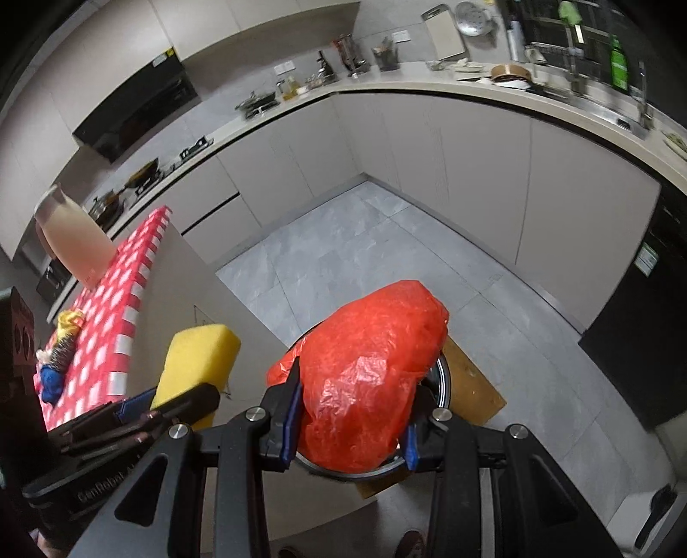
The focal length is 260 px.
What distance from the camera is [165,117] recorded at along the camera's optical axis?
1.292 meters

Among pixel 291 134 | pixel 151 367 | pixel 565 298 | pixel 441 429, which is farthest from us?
pixel 291 134

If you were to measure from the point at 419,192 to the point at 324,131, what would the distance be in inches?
30.46

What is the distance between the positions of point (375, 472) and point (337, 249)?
1380 mm

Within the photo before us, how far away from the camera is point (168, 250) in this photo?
0.464 metres

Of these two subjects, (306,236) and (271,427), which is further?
(306,236)

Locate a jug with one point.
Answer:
[73, 236]

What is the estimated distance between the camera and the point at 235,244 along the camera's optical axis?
1776 millimetres

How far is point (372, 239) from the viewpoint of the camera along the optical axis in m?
1.490

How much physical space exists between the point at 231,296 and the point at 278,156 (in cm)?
118.5

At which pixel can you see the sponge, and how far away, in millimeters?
[198,361], 142 millimeters

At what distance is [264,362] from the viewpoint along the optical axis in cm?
69.6

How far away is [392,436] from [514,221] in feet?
3.436

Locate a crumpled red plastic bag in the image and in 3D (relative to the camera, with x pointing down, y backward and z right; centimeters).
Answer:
(369, 378), at (2.6, -8.1, 0.8)

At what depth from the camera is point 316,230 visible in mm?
1720

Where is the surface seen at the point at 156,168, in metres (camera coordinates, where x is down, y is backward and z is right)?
(-0.906, -1.357, -1.348)

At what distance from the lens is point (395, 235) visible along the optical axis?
1.450m

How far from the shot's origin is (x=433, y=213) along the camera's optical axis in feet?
4.578

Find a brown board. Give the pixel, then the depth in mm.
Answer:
(472, 386), 474 mm

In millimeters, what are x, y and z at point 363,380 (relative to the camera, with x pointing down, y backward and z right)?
(27, -81, 6)
